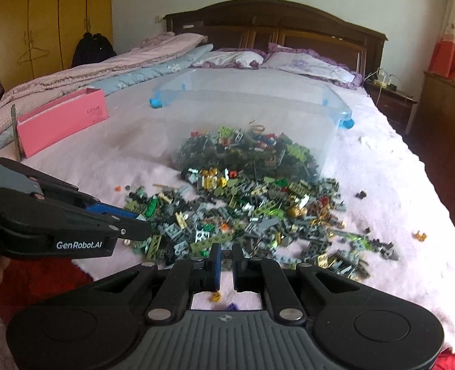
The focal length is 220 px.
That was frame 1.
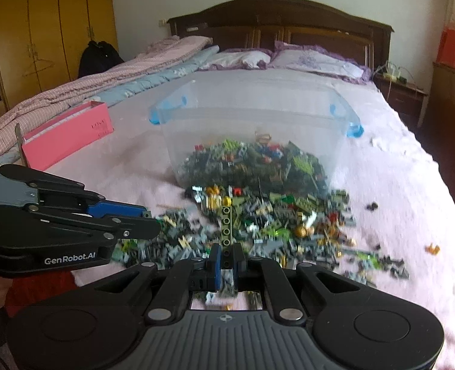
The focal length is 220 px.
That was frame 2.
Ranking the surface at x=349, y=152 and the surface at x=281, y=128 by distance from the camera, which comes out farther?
the surface at x=349, y=152
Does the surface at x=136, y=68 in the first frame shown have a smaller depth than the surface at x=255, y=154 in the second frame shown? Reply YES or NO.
NO
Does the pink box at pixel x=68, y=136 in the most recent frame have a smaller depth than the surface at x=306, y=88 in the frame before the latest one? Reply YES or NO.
NO
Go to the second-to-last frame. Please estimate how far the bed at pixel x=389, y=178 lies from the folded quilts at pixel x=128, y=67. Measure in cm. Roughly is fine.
130 centimetres
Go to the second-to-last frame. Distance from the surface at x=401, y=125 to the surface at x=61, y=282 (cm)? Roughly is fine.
202 centimetres
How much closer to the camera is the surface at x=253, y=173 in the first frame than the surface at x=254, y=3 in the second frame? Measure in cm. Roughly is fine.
115 centimetres
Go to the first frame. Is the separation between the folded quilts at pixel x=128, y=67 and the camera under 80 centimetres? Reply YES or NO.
NO
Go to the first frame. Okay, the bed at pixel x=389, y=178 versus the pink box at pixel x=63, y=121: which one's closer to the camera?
the bed
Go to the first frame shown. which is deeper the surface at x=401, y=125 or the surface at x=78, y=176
the surface at x=401, y=125
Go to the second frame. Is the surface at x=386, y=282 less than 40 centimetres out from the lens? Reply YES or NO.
YES
